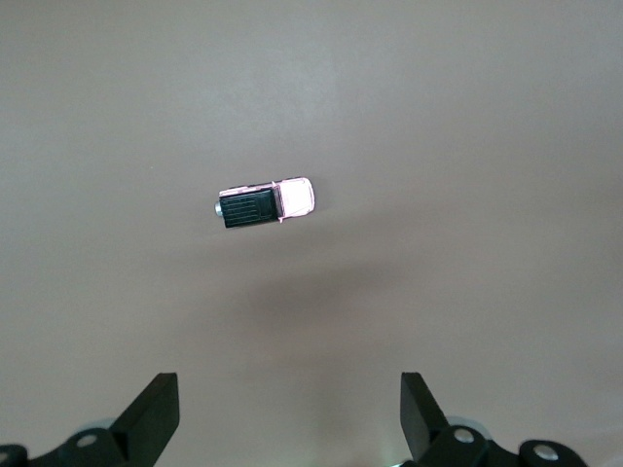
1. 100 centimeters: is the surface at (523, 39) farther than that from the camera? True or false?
False.
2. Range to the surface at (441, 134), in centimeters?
51.9 centimeters.
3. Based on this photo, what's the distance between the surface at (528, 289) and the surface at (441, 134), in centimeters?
27.6 centimeters.
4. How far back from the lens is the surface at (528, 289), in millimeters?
577 millimeters.
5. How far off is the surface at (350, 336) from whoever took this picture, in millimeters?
584 millimeters.
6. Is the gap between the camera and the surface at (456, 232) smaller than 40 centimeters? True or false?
False.
